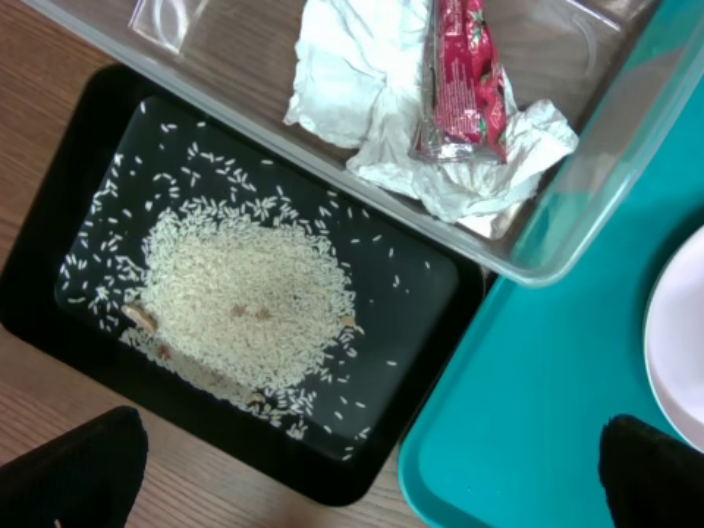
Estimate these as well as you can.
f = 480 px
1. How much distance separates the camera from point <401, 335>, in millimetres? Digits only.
326
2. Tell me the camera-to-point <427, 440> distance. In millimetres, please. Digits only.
331
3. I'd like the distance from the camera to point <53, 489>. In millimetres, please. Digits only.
71
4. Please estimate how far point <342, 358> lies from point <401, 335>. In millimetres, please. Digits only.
44
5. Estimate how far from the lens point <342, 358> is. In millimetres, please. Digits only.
331
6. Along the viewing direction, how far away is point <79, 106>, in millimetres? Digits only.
299
